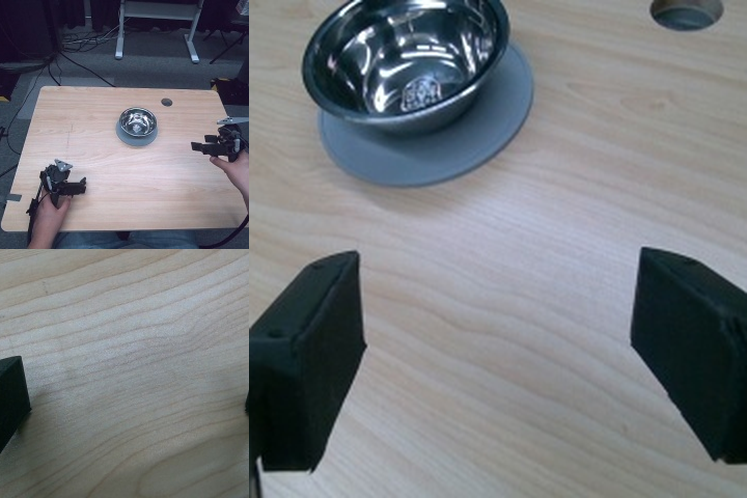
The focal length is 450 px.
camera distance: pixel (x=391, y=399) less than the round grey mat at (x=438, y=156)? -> Yes
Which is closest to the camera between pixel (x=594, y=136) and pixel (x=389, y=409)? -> Pixel (x=389, y=409), I think.
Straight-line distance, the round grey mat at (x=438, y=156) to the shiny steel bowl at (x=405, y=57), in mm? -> roughly 93 mm
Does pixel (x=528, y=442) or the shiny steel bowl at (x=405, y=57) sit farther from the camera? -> The shiny steel bowl at (x=405, y=57) is deeper.
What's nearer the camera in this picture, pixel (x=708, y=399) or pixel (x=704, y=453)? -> Pixel (x=708, y=399), by the look of it.
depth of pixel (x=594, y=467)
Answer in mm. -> It's 212 mm away.
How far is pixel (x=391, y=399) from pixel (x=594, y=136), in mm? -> 204 mm or so.
